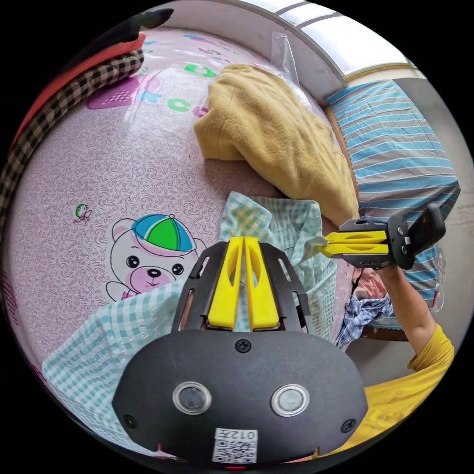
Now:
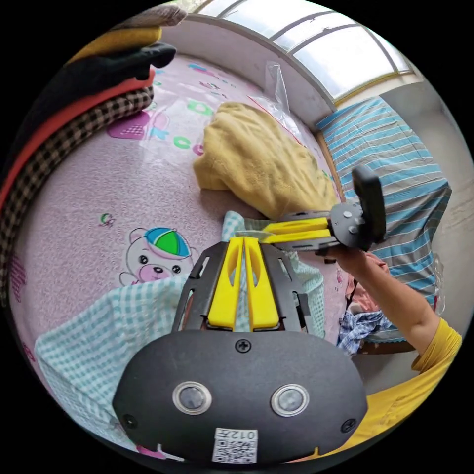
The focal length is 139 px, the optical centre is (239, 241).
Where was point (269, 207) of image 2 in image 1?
[292, 183]
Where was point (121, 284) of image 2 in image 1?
[109, 298]
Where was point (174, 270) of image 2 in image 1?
[175, 271]
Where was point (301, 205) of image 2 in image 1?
[325, 183]
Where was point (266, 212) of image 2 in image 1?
[286, 189]
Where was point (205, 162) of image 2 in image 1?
[212, 122]
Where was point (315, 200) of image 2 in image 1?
[337, 177]
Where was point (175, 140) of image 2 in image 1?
[170, 102]
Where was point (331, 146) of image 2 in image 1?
[341, 122]
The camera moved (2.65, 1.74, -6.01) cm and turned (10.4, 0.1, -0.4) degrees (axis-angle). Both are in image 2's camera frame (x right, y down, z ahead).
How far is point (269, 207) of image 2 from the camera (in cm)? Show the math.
In image 1: (292, 183)
Lens distortion: too large to triangulate
Estimated depth ≈ 30.0 cm
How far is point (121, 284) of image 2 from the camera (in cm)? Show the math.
In image 1: (109, 298)
Lens distortion: too large to triangulate
Estimated depth ≈ 15.6 cm
